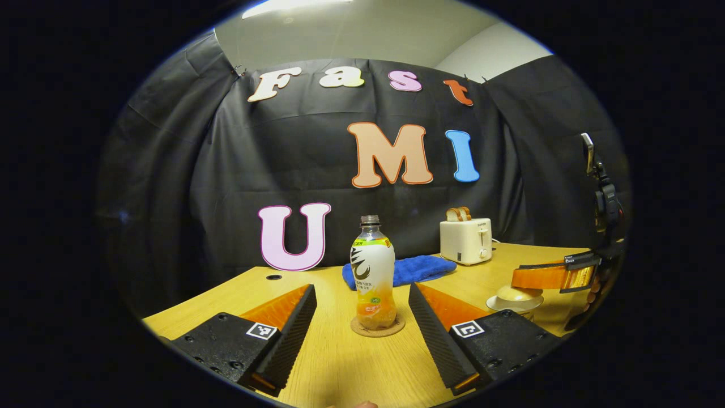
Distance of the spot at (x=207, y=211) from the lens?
21.0 inches.
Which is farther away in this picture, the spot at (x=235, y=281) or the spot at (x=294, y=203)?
The spot at (x=294, y=203).
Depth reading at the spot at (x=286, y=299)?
4.3 inches.
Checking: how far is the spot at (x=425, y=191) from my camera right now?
27.1 inches.
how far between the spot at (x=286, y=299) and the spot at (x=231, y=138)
33.2 inches.
